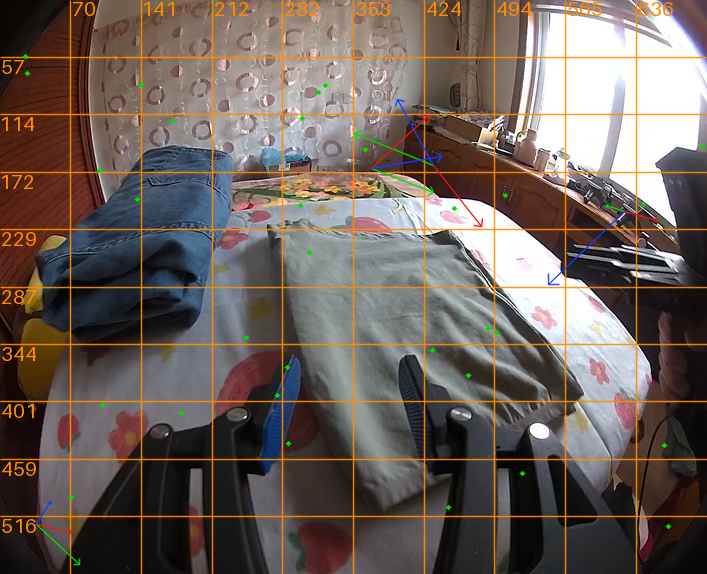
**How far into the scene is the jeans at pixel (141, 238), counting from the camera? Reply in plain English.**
That's 15.3cm.

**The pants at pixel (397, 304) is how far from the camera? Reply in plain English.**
About 24.5cm.

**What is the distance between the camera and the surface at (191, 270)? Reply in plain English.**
Roughly 17.6cm from the viewpoint.

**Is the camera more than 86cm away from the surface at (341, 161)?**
yes

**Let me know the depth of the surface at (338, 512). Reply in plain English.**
It's roughly 11.4cm from the lens.

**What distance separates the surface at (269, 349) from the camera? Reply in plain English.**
About 19.8cm from the camera.

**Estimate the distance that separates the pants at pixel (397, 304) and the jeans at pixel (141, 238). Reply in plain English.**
That's roughly 22.3cm.

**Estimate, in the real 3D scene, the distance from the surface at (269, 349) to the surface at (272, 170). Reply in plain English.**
177.0cm or so.

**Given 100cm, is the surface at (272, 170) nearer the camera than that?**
no

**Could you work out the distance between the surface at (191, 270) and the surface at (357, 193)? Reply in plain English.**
Best guess: 113.6cm.

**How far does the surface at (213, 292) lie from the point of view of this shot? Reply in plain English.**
Estimated at 23.9cm.

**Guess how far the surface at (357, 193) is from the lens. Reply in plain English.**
Roughly 120.9cm.

